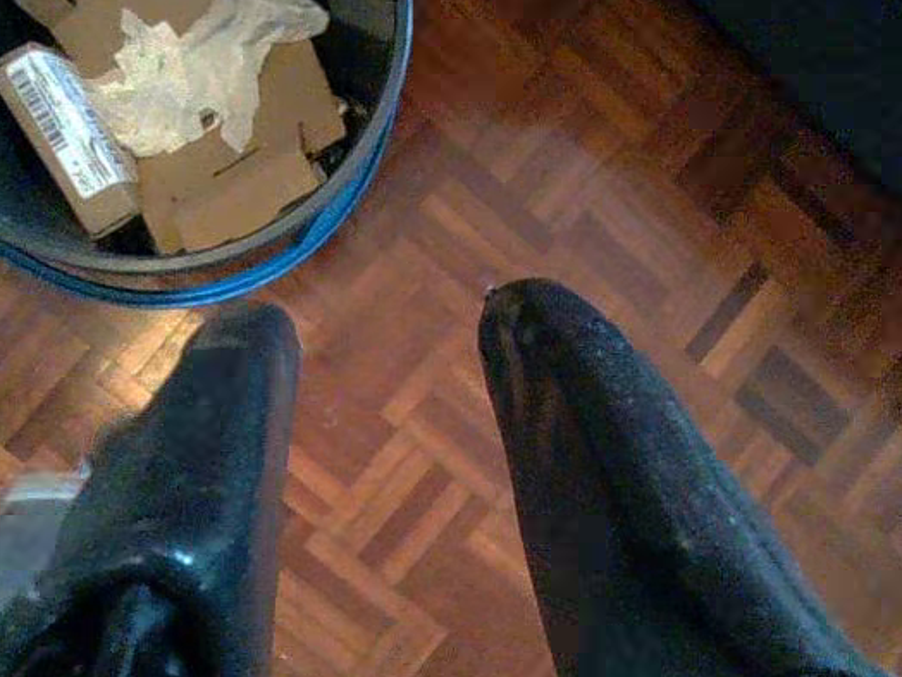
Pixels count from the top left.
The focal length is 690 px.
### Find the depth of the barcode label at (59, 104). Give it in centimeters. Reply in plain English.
The depth of the barcode label at (59, 104) is 44cm.

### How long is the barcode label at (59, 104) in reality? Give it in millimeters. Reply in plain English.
In real life, the barcode label at (59, 104) is about 96mm long.

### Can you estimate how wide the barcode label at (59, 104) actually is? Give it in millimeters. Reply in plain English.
The barcode label at (59, 104) is roughly 33mm across.

